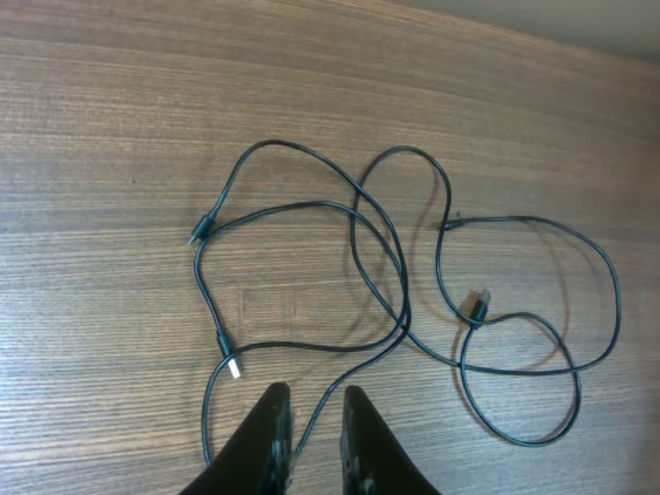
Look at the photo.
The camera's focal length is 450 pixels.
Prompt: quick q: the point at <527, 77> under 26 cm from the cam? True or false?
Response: False.

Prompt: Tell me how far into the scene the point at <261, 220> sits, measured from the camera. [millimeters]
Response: Its depth is about 325 mm.

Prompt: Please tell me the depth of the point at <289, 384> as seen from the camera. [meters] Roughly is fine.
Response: The point at <289, 384> sits about 0.30 m away.

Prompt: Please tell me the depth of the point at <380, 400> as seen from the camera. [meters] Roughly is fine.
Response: Estimated at 0.32 m.

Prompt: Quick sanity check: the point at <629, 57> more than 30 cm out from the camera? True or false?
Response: True.

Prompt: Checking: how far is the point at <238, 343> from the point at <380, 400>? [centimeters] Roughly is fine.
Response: 11 cm

